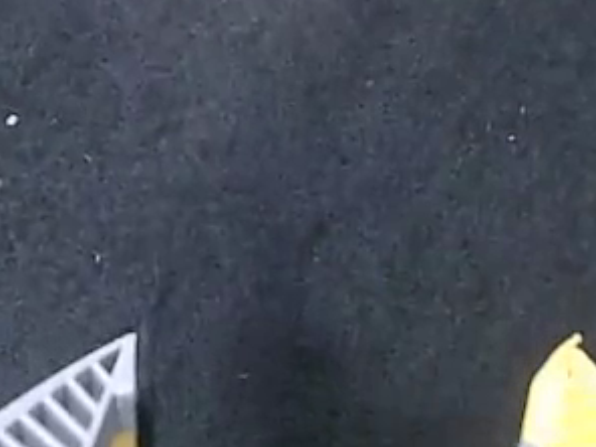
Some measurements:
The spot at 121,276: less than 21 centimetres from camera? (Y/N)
Y
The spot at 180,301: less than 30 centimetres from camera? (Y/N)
Y
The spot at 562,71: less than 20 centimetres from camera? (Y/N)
Y
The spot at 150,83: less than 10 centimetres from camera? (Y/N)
N
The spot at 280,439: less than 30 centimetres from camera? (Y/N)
Y
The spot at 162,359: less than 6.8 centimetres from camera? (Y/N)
N
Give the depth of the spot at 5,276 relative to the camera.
16.4 centimetres
